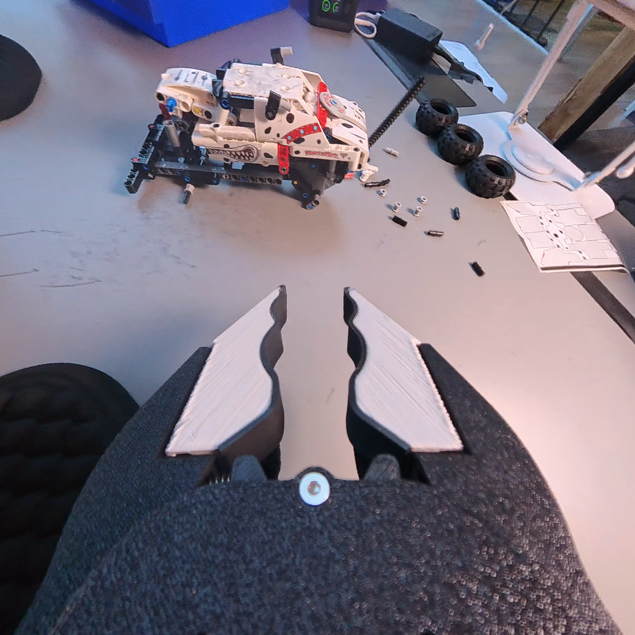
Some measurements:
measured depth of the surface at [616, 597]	169mm.
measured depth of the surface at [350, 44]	447mm.
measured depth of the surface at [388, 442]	66mm.
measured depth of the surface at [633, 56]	1505mm.
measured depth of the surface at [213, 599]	39mm.
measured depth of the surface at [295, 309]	216mm.
